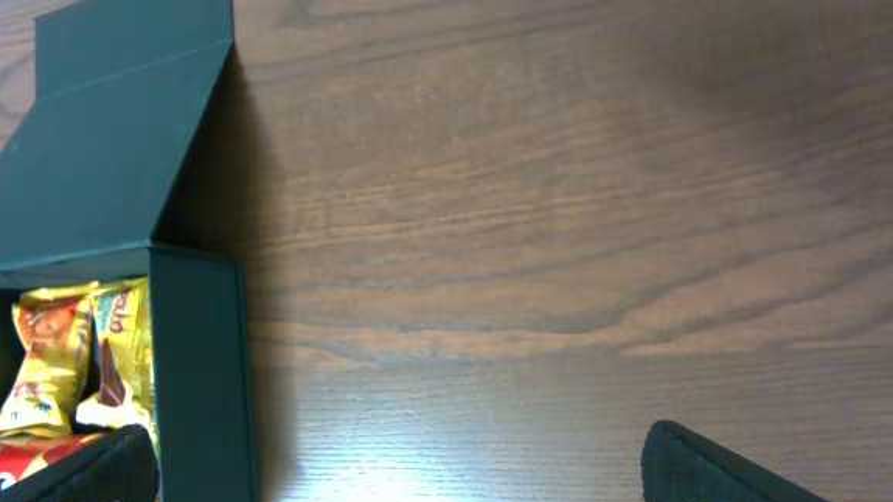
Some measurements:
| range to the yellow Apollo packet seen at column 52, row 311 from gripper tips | 14 inches |
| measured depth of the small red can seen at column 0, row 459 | 13 inches |
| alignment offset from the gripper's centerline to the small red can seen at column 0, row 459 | Left by 10 inches, down by 7 inches |
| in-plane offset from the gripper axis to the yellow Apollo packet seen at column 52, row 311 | Left by 10 inches, down by 4 inches |
